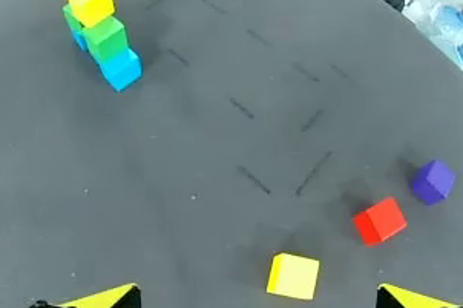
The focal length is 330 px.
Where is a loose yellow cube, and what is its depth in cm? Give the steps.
Position in the image: (292, 276)
Opposite edges: (289, 296), (297, 255)
Size in the image = sqrt((297 - 289)^2 + (296 - 255)^2) = 42 px
Real size: about 3.1 cm
Depth = focal length * real size / size in the image = 330 * 3.1 / 42 = 24.4 cm
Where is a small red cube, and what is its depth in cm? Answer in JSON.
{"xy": [379, 221], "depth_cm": 25.9}
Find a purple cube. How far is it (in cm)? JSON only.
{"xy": [430, 183], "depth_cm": 28.4}
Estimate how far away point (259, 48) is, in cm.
33.3
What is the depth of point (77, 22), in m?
0.241
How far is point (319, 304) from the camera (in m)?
0.258
